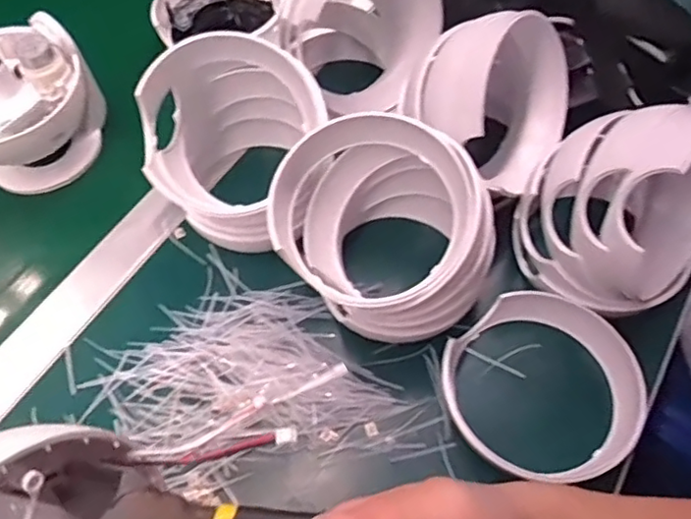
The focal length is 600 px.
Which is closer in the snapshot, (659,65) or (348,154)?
(348,154)

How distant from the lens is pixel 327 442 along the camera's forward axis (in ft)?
1.223

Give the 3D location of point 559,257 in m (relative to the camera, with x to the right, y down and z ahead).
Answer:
(0.133, -0.002, 0.374)

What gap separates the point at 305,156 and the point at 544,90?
0.191m

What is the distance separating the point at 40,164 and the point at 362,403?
13.11 inches

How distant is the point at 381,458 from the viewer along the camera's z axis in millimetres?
371

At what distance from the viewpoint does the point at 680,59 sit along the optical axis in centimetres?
48.3

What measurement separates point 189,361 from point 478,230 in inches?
8.10

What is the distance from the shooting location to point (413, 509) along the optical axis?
0.200 metres

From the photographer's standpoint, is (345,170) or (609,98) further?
(609,98)

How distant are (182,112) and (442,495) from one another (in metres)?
0.330

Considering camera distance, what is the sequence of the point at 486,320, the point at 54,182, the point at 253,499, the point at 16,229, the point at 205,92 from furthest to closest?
the point at 16,229 → the point at 54,182 → the point at 205,92 → the point at 486,320 → the point at 253,499

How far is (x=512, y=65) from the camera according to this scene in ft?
1.466

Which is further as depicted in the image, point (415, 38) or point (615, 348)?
point (415, 38)

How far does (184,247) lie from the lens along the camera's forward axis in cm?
45.0

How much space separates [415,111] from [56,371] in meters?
0.299

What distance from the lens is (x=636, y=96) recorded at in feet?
1.628

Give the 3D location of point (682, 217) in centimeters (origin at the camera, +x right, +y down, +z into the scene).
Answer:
(21.6, -2.7, 38.7)

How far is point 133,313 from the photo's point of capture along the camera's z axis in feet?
1.396

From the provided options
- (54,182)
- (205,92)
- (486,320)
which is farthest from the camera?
(54,182)

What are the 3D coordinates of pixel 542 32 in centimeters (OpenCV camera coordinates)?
(13.4, -15.4, 41.3)

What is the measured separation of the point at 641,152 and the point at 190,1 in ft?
1.390

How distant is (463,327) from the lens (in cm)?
41.3
